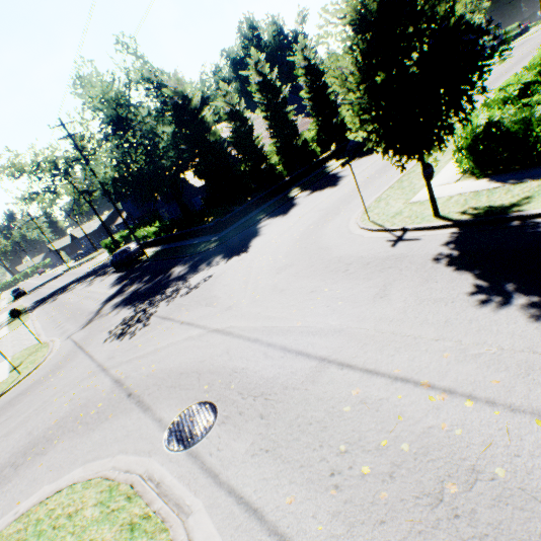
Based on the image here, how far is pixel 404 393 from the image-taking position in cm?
473

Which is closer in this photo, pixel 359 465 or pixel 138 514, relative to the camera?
pixel 359 465

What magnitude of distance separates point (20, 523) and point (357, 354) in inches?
268

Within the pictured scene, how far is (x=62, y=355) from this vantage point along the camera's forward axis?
45.8 ft

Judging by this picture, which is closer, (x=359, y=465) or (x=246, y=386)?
(x=359, y=465)

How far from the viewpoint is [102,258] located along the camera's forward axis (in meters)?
48.4

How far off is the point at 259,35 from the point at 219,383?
8312 cm

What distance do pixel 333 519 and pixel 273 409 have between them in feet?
6.96

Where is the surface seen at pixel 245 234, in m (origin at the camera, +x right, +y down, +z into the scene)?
(-1.49, -2.10, 19.21)

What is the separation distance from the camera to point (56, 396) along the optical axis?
401 inches

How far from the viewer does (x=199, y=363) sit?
319 inches

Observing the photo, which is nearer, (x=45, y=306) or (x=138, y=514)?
(x=138, y=514)

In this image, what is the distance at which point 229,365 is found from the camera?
24.3 feet

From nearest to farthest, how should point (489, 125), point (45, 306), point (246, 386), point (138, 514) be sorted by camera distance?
point (138, 514), point (246, 386), point (489, 125), point (45, 306)

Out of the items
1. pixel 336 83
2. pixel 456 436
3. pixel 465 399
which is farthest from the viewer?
pixel 336 83

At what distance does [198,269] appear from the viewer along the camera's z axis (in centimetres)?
1671

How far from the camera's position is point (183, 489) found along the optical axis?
4896 mm

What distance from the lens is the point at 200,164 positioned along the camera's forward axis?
942 inches

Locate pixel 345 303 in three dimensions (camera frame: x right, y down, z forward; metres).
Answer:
(1.76, 0.78, 7.64)

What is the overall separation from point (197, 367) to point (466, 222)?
25.5 ft

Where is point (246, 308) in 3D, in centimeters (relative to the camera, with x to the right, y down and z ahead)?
(-74, 117, 981)

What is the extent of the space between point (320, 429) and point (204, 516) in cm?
200

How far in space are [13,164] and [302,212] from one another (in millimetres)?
45158
